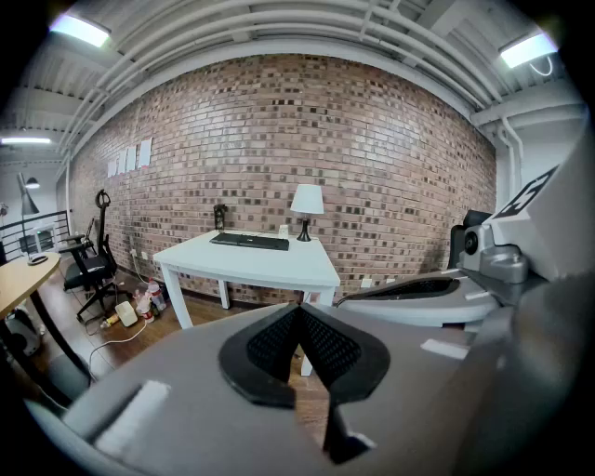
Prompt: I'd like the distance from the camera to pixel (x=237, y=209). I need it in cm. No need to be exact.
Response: 102

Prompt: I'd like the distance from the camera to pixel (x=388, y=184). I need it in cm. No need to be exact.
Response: 95

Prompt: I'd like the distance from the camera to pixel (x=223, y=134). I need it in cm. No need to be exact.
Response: 88

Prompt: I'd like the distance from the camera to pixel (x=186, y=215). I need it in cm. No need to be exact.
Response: 103

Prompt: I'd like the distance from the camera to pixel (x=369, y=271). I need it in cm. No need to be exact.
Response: 111

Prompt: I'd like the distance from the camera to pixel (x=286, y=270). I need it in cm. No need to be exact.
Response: 52

